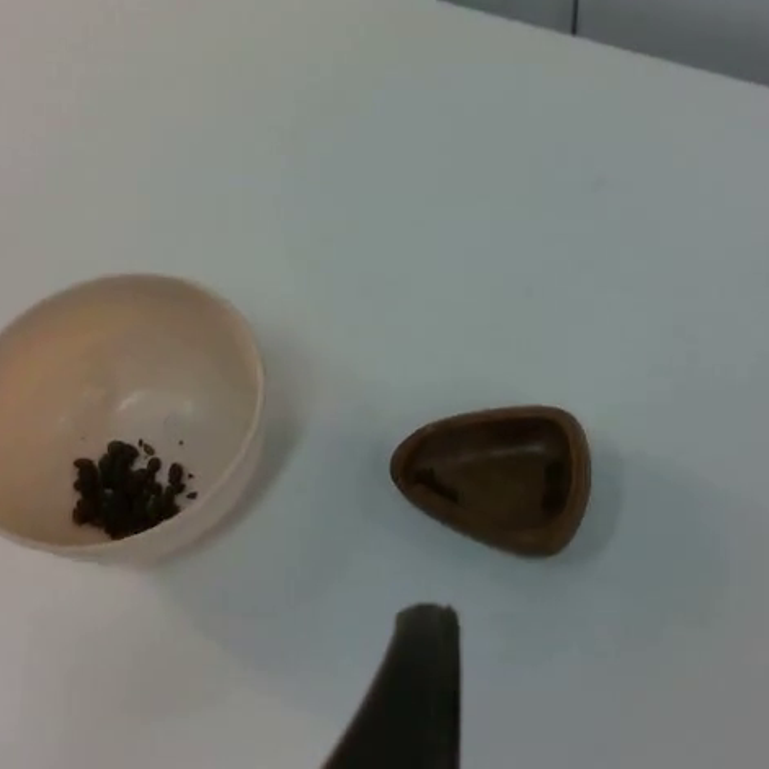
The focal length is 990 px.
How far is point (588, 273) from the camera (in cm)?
55.4
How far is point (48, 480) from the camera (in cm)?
49.5
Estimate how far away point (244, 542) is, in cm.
49.0
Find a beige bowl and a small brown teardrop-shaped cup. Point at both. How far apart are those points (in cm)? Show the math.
Beige bowl: at (129, 360), depth: about 52.2 cm
Small brown teardrop-shaped cup: at (503, 474), depth: about 48.7 cm
Difference across the image: about 20.1 cm
Depth difference = 52.2 - 48.7 = 3.5 cm
Distance = sqrt(difference across the image^2 + depth difference^2) = sqrt(20.1^2 + 3.5^2) = 20.4 cm
